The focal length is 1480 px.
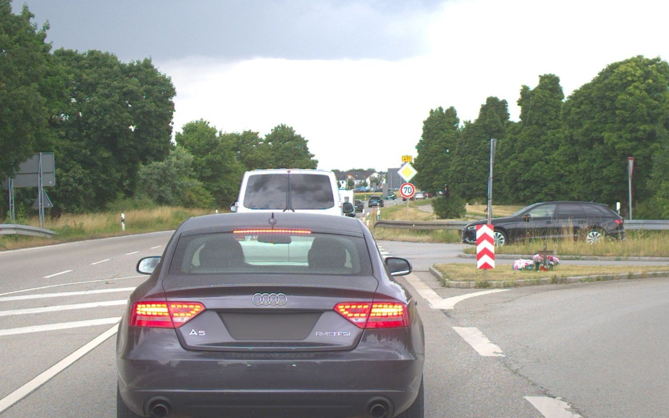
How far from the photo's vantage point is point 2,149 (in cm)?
5296

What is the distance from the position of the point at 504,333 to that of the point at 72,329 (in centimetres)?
487

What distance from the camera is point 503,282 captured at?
2464cm

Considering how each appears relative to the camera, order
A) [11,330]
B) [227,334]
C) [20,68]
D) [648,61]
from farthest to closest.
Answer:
[648,61], [20,68], [11,330], [227,334]

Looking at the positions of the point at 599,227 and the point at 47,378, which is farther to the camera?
the point at 599,227

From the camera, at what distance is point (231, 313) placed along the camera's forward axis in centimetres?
783

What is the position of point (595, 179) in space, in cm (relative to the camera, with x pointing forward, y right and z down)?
(7979, 1410, -159)

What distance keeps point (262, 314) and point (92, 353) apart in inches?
263

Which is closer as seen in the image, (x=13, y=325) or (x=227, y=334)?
(x=227, y=334)

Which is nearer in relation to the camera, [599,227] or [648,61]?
[599,227]

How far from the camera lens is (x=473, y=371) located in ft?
42.2

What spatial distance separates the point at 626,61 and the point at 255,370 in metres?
73.0

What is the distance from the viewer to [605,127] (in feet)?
257

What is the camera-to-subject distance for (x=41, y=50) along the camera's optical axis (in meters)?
54.4

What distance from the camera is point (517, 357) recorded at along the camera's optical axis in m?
14.1

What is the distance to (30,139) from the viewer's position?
53184 mm

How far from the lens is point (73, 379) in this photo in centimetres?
1218

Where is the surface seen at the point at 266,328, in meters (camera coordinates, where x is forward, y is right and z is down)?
(7.84, -0.36, 0.63)

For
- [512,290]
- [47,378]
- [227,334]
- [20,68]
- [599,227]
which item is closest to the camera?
[227,334]

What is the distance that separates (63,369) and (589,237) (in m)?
27.6

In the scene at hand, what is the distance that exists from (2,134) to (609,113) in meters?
38.8

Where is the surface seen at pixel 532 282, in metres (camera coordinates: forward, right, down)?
(24.83, 3.32, 1.23)

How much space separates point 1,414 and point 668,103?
69505 mm
